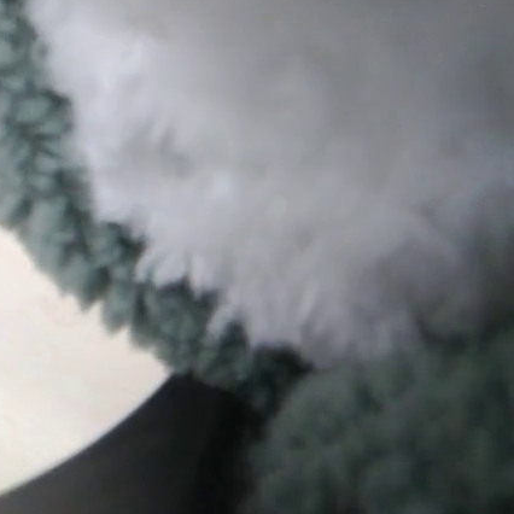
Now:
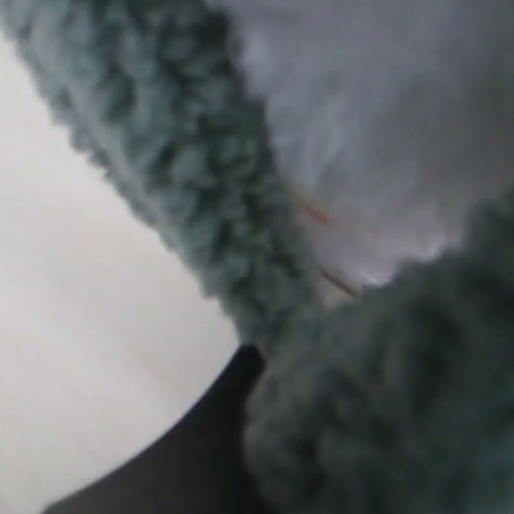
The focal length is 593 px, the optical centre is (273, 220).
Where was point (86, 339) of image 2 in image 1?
out of view
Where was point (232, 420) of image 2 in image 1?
on the gripper
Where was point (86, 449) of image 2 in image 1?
out of view
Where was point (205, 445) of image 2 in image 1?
on the gripper
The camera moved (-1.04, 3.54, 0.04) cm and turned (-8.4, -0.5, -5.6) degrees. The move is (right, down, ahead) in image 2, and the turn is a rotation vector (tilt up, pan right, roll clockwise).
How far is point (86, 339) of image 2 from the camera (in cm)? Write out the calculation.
Match in image 1: out of view, so can't triangulate
Depth ≈ 14.9 cm
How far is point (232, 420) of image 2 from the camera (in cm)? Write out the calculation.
Match in image 1: it moves with the camera, so can't triangulate
Depth ≈ 7.7 cm
